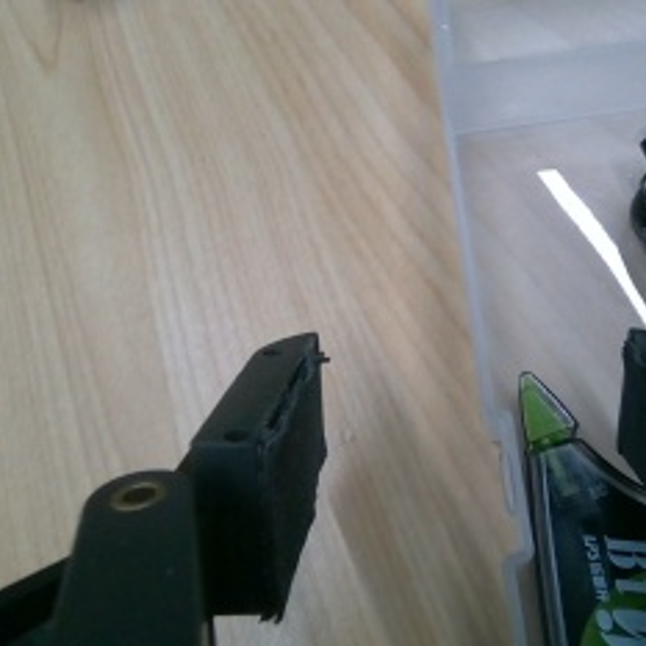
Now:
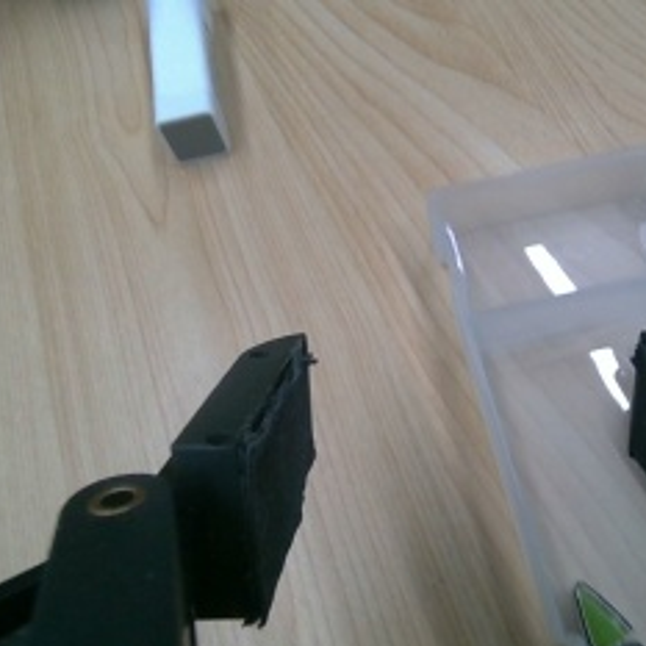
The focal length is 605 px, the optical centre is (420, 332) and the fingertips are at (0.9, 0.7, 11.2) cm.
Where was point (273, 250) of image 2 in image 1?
[176, 86]
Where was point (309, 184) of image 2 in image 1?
[220, 10]
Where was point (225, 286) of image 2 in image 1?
[122, 128]
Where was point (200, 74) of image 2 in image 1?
out of view
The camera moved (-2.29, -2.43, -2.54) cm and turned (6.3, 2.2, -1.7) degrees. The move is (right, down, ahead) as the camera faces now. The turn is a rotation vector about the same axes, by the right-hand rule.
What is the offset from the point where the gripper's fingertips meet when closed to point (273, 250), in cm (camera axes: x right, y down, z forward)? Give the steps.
In image 1: (176, 86)
Lens distortion: small
Corrected for the turn = (176, 86) rotated by (-6.3, -2.2, 1.7) degrees = (165, 150)
Disparity in x = 165 - 273 = -108 px
Pixels from centre = 165 - 420 = -255 px
Depth = (focal length * move right - pixels from centre * move ahead) / disparity = (605 * (-2.29) - (-255) * (-2.54)) / (-108) = (-1385.45 - 647.7) / (-108) = -2033.15 / (-108) = 18.8 cm
Right of the camera = (x - centre x) * depth / focal length = (273 - 420) * 18.8 / 605 = -4.6 cm
Down from the camera = (y - centre y) * depth / focal length = (250 - 332) * 18.8 / 605 = -2.5 cm
From the fingertips = (right, down, depth) - fingertips = (-4.6, -2.5, 18.8) - (0.9, 0.7, 11.2) = (-5.5, -3.2, 7.6) cm
Would closing now pinch that exact spot? no
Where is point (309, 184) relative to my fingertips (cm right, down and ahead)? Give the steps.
In image 1: (220, 10)
Lens distortion: small
Corrected for the turn = (220, 10) rotated by (-6.3, -2.2, 1.7) degrees = (213, 82)
Disparity in y = 82 - 184 = -102 px
Pixels from centre = 82 - 332 = -250 px
Depth = (focal length * move down - pixels from centre * move ahead) / disparity = (605 * (-2.43) - (-250) * (-2.54)) / (-102) = (-1470.15 - 635) / (-102) = -2105.15 / (-102) = 20.6 cm
Right of the camera = (x - centre x) * depth / focal length = (309 - 420) * 20.6 / 605 = -3.8 cm
Down from the camera = (y - centre y) * depth / focal length = (184 - 332) * 20.6 / 605 = -5.0 cm
From the fingertips = (right, down, depth) - fingertips = (-3.8, -5.0, 20.6) - (0.9, 0.7, 11.2) = (-4.7, -5.7, 9.4) cm
Would closing now pinch that exact spot? no
